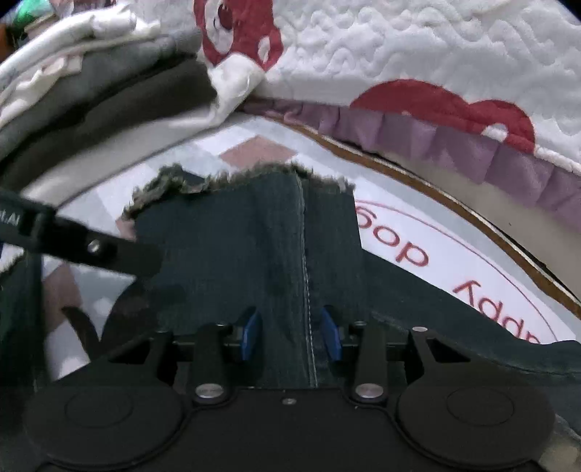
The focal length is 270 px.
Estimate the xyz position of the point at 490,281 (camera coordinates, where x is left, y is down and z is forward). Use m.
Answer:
(-0.170, 0.025, 0.180)

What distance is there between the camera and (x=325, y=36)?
0.217m

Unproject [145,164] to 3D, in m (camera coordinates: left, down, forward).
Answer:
(0.176, -0.106, 0.283)

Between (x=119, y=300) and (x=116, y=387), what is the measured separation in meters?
0.151

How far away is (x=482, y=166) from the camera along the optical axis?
0.190 m

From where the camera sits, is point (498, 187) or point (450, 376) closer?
point (450, 376)

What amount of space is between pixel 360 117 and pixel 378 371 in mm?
270

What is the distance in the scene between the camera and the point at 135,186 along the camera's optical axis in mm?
258

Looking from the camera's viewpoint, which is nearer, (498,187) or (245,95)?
(498,187)

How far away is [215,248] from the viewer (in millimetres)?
183

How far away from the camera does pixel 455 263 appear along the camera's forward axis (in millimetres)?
193

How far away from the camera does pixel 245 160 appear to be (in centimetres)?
27.8

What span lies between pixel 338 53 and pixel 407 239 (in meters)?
0.199

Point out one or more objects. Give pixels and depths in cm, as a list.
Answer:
- purple frill [472,152]: 19.1 cm
- mat [417,247]: 20.3 cm

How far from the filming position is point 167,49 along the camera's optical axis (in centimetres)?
22.8

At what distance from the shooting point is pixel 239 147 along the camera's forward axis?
0.967 feet

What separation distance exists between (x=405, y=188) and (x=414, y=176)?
0.025 meters

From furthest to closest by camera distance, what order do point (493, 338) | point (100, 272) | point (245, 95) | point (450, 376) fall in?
point (245, 95) → point (100, 272) → point (493, 338) → point (450, 376)
